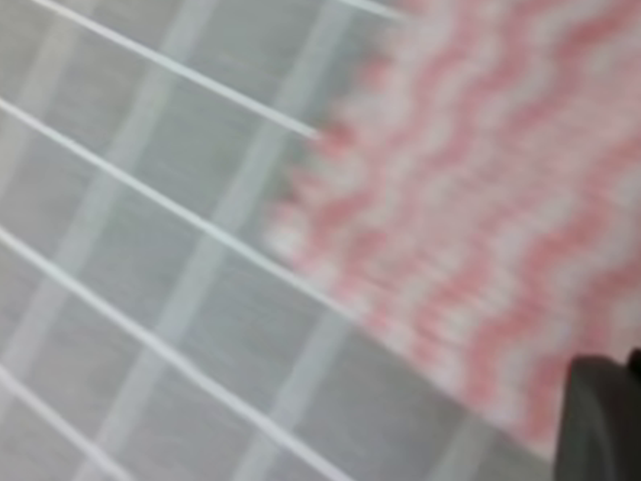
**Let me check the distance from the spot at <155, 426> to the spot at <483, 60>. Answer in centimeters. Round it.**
The distance is about 17 cm.

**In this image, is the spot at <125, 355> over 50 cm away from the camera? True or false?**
False.

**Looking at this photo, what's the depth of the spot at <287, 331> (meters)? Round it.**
It's 0.30 m away.

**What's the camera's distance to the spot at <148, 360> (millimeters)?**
Roughly 328 mm.

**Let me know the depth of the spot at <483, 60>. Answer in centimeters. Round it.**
About 28 cm.

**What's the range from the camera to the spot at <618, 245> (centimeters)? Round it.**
That's 26 cm.

